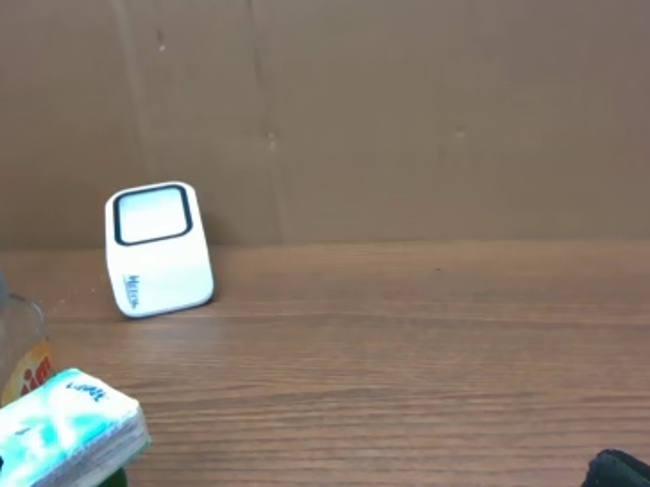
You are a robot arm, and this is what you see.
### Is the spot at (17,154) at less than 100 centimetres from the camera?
yes

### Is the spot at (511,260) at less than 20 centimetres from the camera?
no

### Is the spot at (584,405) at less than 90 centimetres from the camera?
yes

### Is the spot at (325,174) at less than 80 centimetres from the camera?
yes

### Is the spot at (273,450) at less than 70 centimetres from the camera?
yes

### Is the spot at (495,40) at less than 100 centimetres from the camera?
yes

